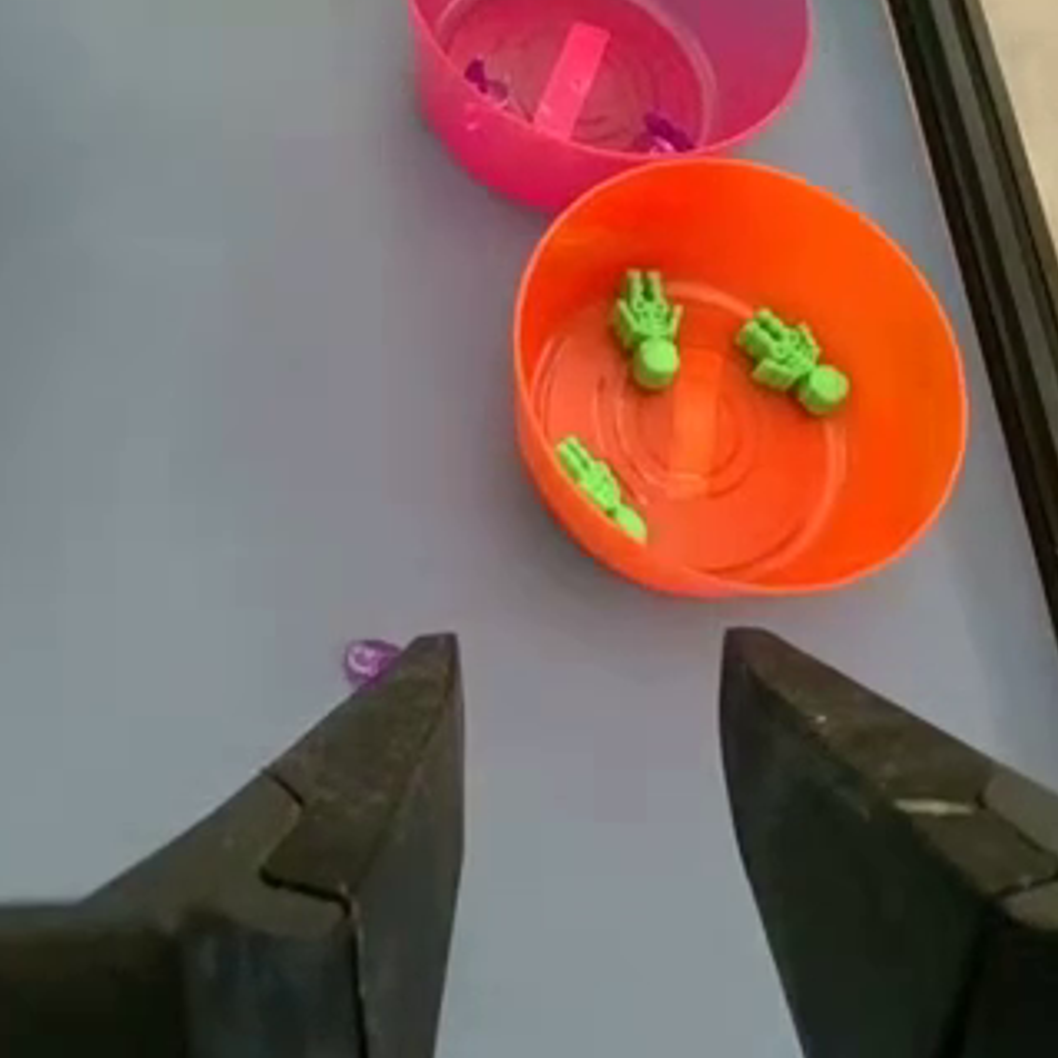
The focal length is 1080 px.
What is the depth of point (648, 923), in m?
0.26
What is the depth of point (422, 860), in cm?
8.0
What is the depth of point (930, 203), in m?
0.35
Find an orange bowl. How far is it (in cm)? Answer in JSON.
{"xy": [787, 499], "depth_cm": 30.2}
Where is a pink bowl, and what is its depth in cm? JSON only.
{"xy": [608, 31], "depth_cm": 34.6}
